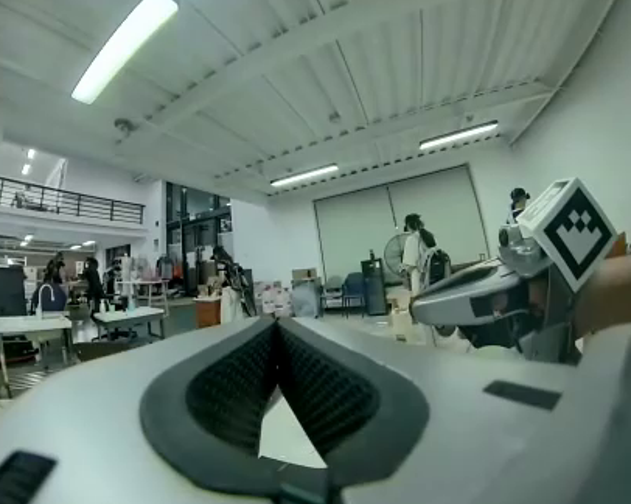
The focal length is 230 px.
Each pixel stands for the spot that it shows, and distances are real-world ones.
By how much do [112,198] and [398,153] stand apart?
22.808ft

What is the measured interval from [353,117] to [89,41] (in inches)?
115.28

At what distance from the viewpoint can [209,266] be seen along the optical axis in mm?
5873

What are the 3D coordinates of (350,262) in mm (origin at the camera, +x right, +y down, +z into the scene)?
(743, 222, 5100)

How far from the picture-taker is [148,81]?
139.6 centimetres

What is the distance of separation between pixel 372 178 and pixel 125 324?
15.890ft

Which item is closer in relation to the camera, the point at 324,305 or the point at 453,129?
the point at 453,129

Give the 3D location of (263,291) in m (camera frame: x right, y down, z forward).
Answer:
(-1.051, 0.836, 4.808)

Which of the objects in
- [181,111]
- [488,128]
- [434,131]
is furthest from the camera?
[434,131]

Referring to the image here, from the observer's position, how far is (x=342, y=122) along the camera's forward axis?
9.223 ft

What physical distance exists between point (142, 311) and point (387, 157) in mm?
4710

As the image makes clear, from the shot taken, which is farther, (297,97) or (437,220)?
(437,220)

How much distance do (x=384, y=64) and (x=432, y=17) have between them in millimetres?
637

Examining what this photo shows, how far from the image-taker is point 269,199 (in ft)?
17.462

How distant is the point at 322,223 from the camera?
16.921 feet

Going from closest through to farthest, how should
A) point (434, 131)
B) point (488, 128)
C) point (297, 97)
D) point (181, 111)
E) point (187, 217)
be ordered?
point (181, 111) < point (297, 97) < point (488, 128) < point (434, 131) < point (187, 217)

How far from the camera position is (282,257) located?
17.599ft

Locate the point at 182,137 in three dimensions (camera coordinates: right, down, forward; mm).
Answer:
(-1545, -1307, 2241)

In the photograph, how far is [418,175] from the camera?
4573mm

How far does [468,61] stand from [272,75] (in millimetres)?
2115

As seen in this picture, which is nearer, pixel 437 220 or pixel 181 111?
pixel 181 111

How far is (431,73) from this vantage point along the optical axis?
2.009 metres

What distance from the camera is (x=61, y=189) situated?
4194 millimetres
